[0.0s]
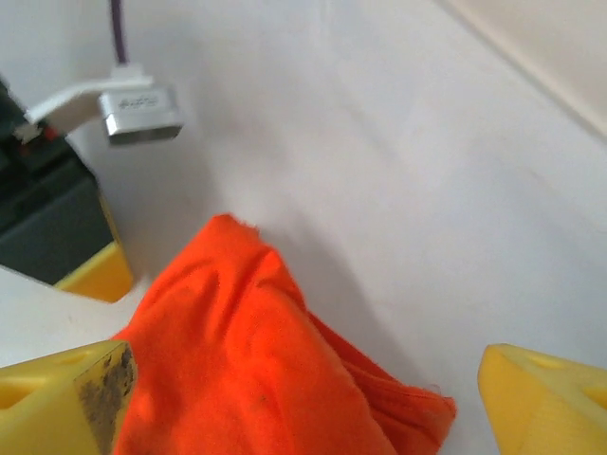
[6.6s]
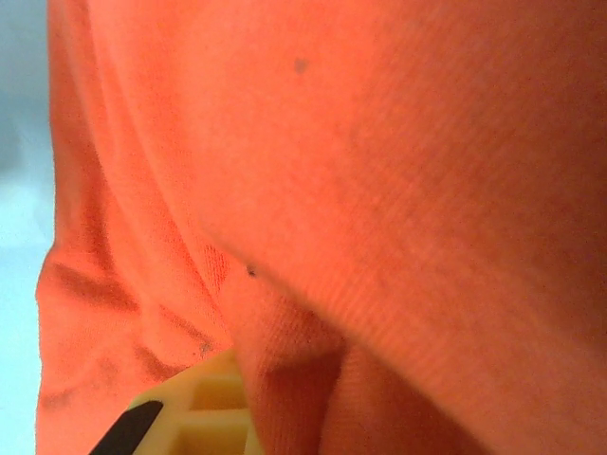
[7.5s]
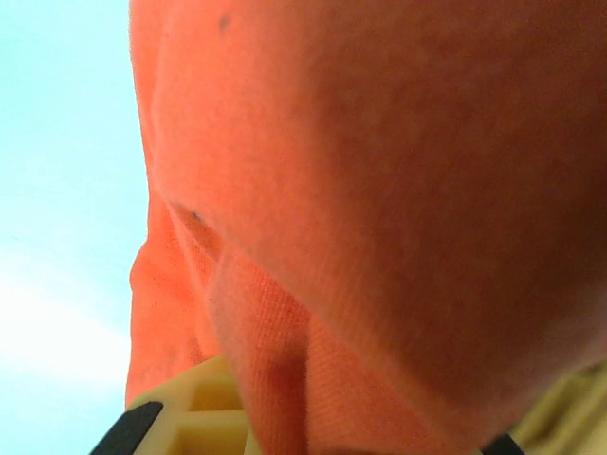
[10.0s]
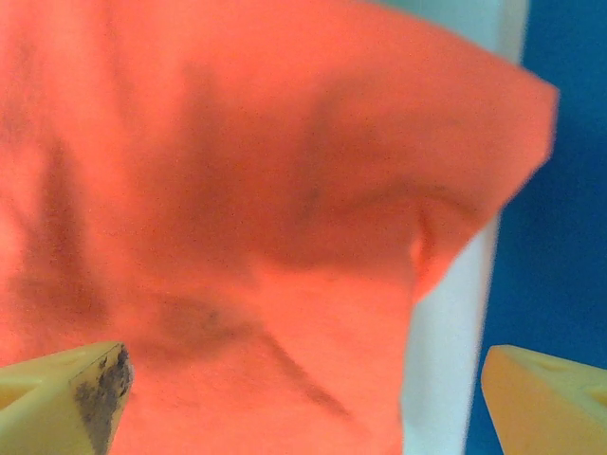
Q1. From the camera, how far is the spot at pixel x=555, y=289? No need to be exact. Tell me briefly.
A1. About 148 millimeters from the camera.

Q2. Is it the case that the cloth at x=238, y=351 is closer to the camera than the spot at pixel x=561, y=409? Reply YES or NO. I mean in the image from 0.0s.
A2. NO

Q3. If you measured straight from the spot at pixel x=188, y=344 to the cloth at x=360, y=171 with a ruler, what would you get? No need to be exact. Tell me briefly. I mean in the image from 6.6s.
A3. Estimated: 80 millimeters.

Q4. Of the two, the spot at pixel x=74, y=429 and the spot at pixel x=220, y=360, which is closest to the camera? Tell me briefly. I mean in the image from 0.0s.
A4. The spot at pixel x=74, y=429.

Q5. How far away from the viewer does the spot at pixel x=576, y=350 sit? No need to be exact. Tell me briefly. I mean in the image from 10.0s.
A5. Approximately 143 millimeters.

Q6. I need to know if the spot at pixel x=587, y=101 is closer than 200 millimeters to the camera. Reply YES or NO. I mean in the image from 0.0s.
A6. NO

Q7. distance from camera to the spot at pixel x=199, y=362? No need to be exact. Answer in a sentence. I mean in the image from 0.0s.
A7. I'd estimate 185 millimeters.

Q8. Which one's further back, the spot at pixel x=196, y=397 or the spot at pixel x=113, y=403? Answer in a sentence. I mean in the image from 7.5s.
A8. The spot at pixel x=113, y=403 is the farther one.

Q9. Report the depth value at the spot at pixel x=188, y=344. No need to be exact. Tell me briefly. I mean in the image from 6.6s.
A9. About 109 millimeters from the camera.

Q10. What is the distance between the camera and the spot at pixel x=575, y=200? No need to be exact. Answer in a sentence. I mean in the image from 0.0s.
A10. I'd say 280 millimeters.

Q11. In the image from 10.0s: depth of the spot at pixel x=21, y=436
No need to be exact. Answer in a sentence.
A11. The camera is 60 millimeters from the spot at pixel x=21, y=436.

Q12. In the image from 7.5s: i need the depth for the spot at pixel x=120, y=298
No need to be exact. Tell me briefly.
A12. 186 millimeters or so.

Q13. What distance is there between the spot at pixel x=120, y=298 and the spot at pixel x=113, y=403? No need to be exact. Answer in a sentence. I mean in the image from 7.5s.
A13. I get 57 millimeters.

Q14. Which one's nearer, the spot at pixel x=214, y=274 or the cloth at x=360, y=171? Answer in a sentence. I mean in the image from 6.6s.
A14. The cloth at x=360, y=171 is the nearer one.

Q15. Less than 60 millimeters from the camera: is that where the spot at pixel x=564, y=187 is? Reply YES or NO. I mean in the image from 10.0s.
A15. NO

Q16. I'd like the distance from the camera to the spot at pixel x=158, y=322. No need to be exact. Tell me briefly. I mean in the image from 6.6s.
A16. Depth: 113 millimeters.

